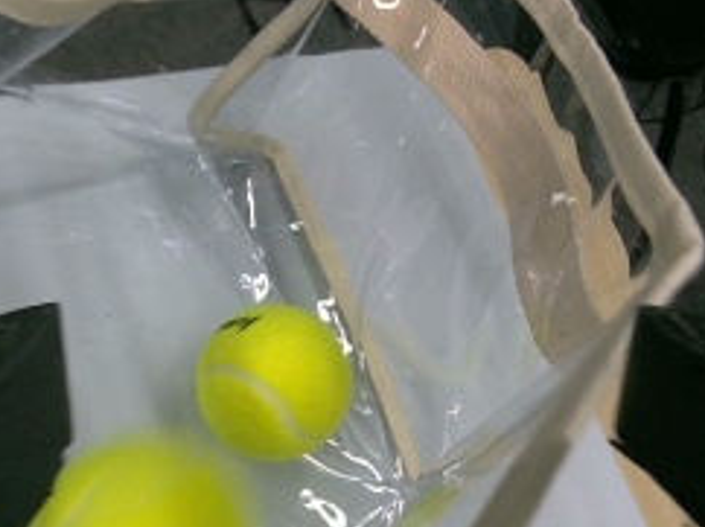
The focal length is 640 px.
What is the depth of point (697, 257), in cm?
13.3
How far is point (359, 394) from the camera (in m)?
0.321
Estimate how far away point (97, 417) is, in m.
0.287
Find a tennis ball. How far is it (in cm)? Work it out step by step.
Location: (272, 365)
Endpoints: (219, 438), (329, 329)
Size in pixels = √((329 - 219)² + (438 - 329)²) = 155 px
Actual size ≈ 6.5 cm
Depth = focal length · actual size / size in pixels = 640 · 6.5 / 155 = 26.8 cm
